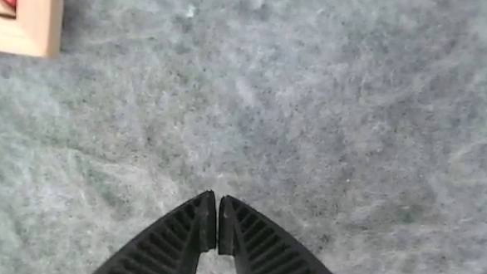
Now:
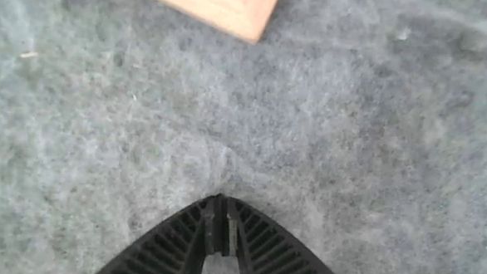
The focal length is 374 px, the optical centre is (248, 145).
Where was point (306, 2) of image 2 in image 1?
[96, 8]
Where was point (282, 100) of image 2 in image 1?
[108, 97]
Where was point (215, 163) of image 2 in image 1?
[67, 166]
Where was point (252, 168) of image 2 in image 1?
[102, 161]
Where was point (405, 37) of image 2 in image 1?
[192, 14]
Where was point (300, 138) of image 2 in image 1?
[135, 125]
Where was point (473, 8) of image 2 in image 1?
out of view
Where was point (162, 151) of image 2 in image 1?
[19, 166]
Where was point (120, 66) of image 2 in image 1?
out of view
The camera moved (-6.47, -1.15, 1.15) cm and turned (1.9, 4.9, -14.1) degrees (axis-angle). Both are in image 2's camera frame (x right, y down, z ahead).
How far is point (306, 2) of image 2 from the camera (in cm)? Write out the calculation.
In image 1: (96, 8)
Lens distortion: small
Corrected for the turn = (96, 8) rotated by (-1.9, -4.9, 14.1) degrees = (98, -20)
Shift in x = 98 - 306 = -208 px
Pixels from centre = 98 - 248 = -150 px
Depth = (focal length * move right - pixels from centre * move ahead) / shift = (374 * (-6.47) - (-150) * 1.15) / (-208) = (-2419.78 - (-172.5)) / (-208) = -2247.28 / (-208) = 10.8 cm
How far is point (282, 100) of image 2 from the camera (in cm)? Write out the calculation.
In image 1: (108, 97)
Lens distortion: small
Corrected for the turn = (108, 97) rotated by (-1.9, -4.9, 14.1) degrees = (87, 70)
Shift in x = 87 - 282 = -195 px
Pixels from centre = 87 - 248 = -161 px
Depth = (focal length * move right - pixels from centre * move ahead) / shift = (374 * (-6.47) - (-161) * 1.15) / (-195) = (-2419.78 - (-185.15)) / (-195) = -2234.63 / (-195) = 11.5 cm
